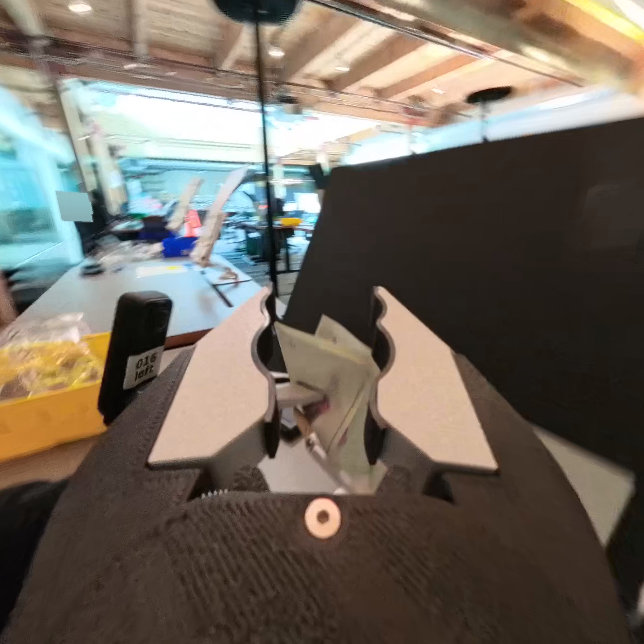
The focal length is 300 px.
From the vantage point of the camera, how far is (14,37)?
12.333 feet

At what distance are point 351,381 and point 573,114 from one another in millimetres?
6748

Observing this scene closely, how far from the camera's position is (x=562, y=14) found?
290.8 cm

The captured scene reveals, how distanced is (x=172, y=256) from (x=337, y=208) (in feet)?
6.214

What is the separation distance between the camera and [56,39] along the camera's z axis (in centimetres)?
393.7

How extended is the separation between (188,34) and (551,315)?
6366 mm

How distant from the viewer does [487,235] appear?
0.213 m

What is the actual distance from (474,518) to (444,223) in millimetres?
231

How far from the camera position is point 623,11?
2.600m

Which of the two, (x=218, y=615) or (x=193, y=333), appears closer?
(x=218, y=615)

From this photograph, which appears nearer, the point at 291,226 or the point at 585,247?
the point at 585,247

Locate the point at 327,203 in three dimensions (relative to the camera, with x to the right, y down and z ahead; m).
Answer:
(0.007, -0.149, 0.366)

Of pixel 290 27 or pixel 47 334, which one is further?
pixel 290 27

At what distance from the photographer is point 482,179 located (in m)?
0.221

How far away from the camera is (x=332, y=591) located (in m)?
0.043

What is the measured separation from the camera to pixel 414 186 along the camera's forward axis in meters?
0.266

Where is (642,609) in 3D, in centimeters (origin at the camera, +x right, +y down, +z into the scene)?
(14.9, 13.3, 14.0)

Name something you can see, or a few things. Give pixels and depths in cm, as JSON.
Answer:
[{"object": "black board", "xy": [506, 266], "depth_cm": 20.1}, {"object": "booklet", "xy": [334, 362], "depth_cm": 23.7}, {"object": "yellow bin", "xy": [29, 419], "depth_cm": 44.1}]
